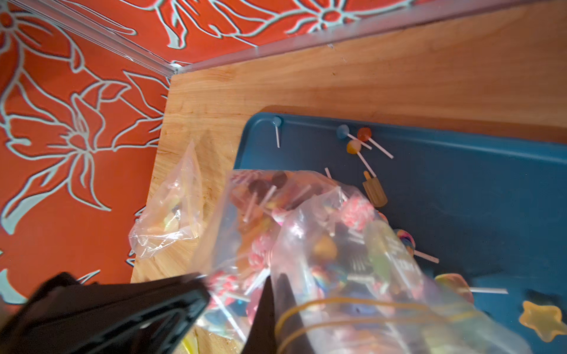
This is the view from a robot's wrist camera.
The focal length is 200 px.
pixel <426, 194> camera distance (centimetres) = 17.6
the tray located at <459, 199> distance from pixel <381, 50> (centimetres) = 16.1
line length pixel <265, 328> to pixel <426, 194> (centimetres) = 17.9
